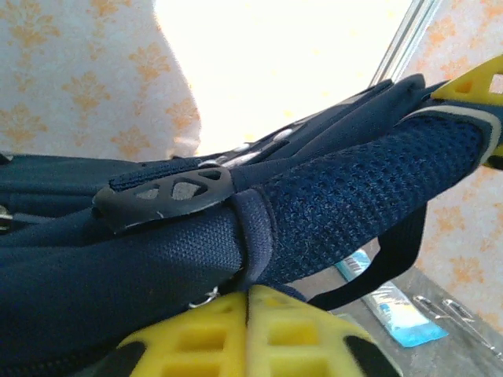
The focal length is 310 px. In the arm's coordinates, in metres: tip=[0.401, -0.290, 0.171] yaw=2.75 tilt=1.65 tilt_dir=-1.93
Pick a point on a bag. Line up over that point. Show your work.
Bag: at (112, 245)
Where the gripper would land: (251, 303)
Offset right in the image ~ -0.041 m
Offset up in the image ~ -0.011 m, ignoring height (the point only appears above the landing spot because of the viewpoint)
Image right, in the arm's axes = (cos(yaw), sin(yaw)) = (cos(2.75), sin(2.75)) = (-0.924, 0.382)
Image up, in the arm's axes = (-sin(yaw), cos(yaw)) = (-0.382, -0.924)
Move = offset right * image right + offset up * image up = -0.041 * (-0.924, 0.382) + (-0.011) * (-0.382, -0.924) = (0.042, -0.005) m
Goal = tip + move = (0.401, -0.290) + (0.042, -0.005) = (0.443, -0.295) m
Distance to move = sqrt(0.042**2 + (-0.005)**2) = 0.042 m
Lined up before the move (within 0.02 m)? 0.042 >= 0.02, so no
